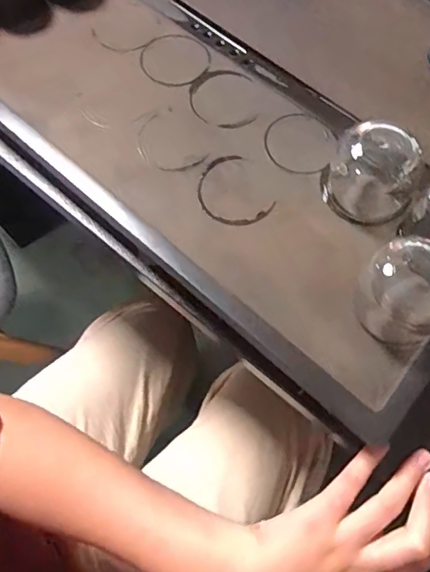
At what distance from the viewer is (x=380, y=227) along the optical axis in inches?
13.93

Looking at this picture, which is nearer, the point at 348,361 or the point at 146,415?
the point at 348,361

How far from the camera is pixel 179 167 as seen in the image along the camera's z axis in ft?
1.23

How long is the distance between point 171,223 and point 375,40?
11.09 inches

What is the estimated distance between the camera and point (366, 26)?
45.0cm

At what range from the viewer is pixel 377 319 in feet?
1.07

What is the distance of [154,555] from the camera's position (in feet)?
1.10

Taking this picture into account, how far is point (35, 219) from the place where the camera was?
1049 mm

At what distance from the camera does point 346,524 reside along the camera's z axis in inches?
12.40

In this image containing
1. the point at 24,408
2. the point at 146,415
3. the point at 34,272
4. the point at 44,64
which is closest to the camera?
the point at 24,408

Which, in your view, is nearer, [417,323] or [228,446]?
[417,323]

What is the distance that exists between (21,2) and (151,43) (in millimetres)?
111

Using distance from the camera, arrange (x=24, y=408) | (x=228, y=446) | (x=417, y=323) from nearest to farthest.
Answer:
(x=417, y=323), (x=24, y=408), (x=228, y=446)

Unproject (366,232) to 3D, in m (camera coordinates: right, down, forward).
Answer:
(0.111, -0.039, 0.357)

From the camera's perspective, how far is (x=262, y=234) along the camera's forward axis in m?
0.36

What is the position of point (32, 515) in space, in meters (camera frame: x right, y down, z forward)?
(-0.114, 0.144, 0.338)

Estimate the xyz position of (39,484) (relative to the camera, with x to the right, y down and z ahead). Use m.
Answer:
(-0.111, 0.126, 0.341)

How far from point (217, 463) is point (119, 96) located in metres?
0.37

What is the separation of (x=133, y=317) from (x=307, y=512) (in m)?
0.44

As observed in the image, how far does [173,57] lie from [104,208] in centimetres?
15.2

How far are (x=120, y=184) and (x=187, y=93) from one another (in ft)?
0.32

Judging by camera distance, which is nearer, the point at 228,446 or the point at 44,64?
the point at 44,64

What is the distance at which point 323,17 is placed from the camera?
45.0 centimetres
